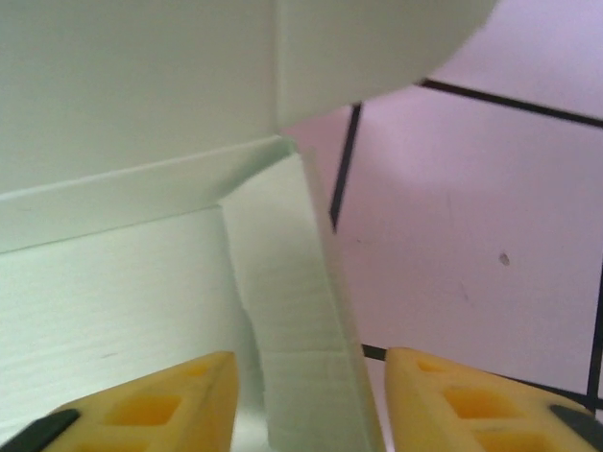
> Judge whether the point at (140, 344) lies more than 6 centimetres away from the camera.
yes
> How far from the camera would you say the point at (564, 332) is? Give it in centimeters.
13.1 centimetres
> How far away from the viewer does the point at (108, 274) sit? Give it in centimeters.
13.0 centimetres
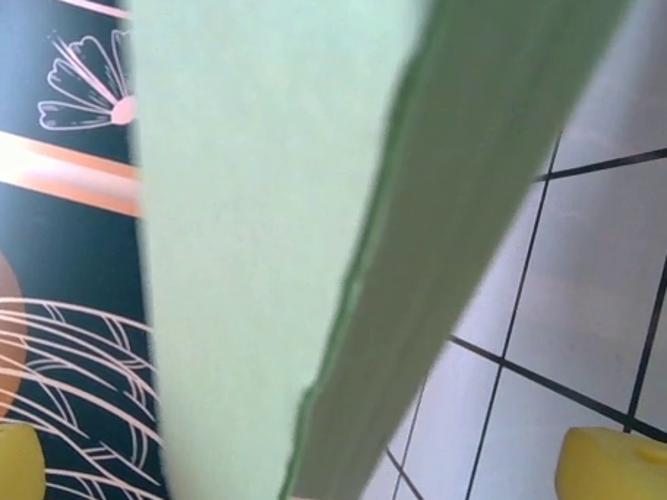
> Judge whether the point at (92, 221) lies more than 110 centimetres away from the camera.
no
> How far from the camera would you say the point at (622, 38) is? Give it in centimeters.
27.5 centimetres
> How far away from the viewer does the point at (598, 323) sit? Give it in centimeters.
24.0 centimetres
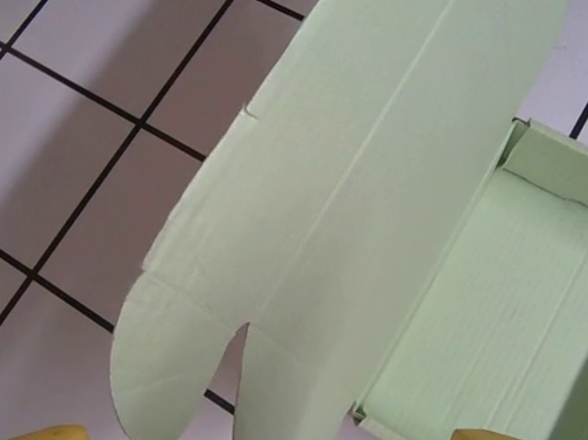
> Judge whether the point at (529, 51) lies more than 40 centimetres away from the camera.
no
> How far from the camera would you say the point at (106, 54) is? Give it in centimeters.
31.4 centimetres
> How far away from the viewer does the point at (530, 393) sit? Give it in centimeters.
24.9 centimetres
